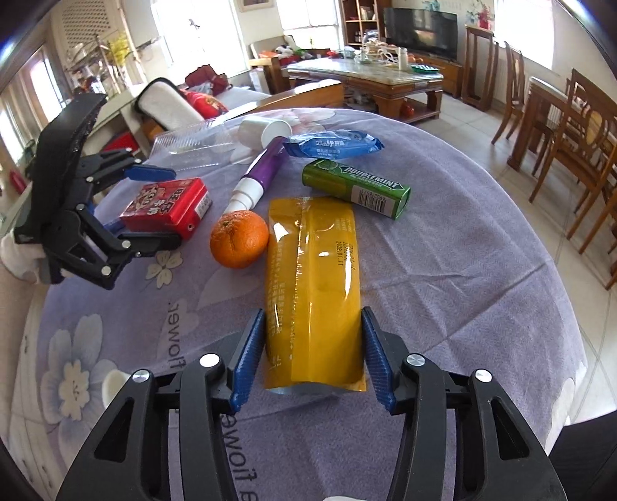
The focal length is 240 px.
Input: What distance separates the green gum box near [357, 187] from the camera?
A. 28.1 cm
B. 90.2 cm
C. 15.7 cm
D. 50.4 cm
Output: C
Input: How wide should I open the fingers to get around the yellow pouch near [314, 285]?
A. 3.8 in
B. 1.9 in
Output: B
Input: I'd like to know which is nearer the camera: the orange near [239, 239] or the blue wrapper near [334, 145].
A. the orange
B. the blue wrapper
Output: A
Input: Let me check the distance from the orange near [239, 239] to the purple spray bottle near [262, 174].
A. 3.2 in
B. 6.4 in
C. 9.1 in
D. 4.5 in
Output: A
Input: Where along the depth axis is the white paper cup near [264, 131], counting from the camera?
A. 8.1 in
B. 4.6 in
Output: A
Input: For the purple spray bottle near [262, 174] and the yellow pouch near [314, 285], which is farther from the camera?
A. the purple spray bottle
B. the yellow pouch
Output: A
